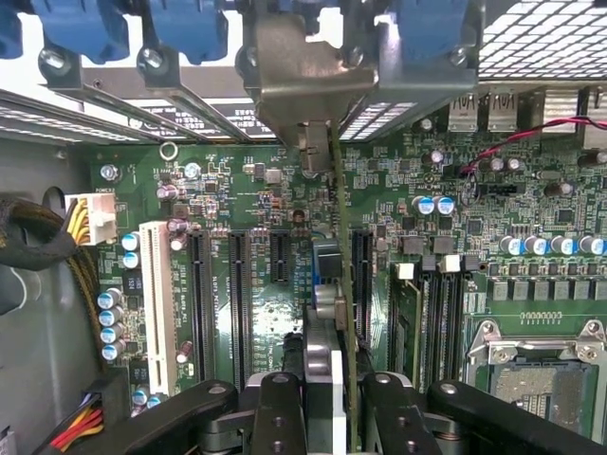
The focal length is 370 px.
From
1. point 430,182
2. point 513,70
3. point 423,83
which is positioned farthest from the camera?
point 430,182

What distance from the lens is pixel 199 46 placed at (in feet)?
0.220

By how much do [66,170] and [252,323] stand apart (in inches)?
4.62

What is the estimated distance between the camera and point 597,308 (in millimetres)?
193

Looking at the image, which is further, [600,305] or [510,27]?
[600,305]

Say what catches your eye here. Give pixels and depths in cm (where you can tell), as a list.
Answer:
- gpu (337, 285)
- motherboard (256, 200): 18.7 cm

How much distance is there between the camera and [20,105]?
0.095 metres

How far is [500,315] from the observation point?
193mm

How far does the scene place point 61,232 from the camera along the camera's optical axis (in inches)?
5.98

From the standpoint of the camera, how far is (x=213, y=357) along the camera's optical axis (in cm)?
19.6

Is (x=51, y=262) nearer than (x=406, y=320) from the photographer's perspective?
Yes

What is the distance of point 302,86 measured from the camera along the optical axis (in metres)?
0.078

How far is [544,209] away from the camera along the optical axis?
0.187 metres

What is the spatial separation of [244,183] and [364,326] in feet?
0.309

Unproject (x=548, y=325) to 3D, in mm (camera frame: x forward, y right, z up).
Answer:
(194, 129, -49)

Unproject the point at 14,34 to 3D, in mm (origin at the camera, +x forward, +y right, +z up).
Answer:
(69, -54, 37)

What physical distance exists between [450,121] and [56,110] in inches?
5.91

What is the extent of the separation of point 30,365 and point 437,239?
19.1cm
